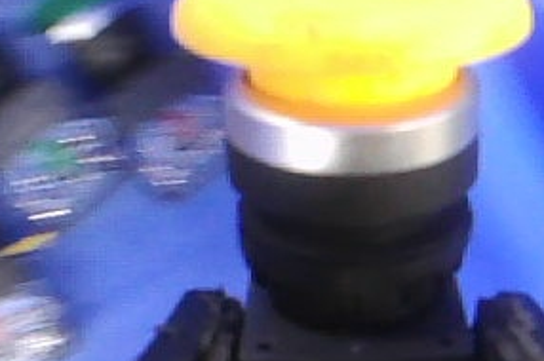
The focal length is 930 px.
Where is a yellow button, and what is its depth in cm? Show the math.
Location: (343, 33)
Endpoints: (174, 31), (529, 31)
Size in the image = 529 - 174 = 355 px
Actual size ≈ 4.1 cm
Distance from the camera = focal length · actual size / size in the image = 930 · 4.1 / 355 = 10.7 cm
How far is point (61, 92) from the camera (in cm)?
30.1
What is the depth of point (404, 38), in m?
0.098
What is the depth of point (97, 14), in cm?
30.8
